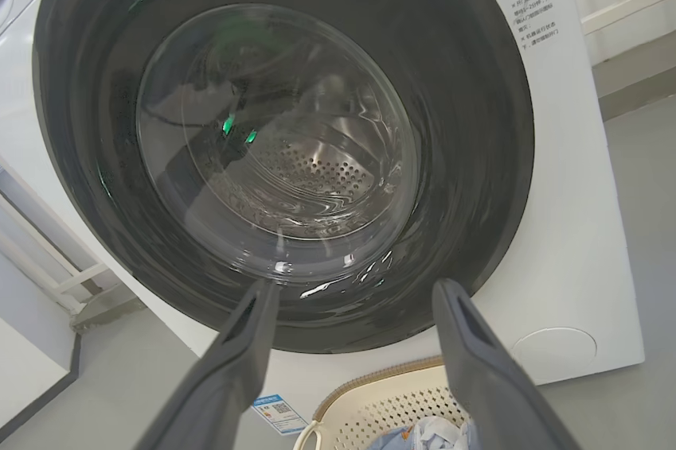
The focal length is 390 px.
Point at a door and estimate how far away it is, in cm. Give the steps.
Pixel: (471, 141)
Edges: (48, 147), (533, 147)
Size in the image = 533 - 48 = 485 px
Actual size ≈ 44.8 cm
Depth = focal length × actual size / size in the image = 390 × 44.8 / 485 = 36.0 cm
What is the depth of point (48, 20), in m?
0.312
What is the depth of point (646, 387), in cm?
46.8
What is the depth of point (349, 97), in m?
0.370
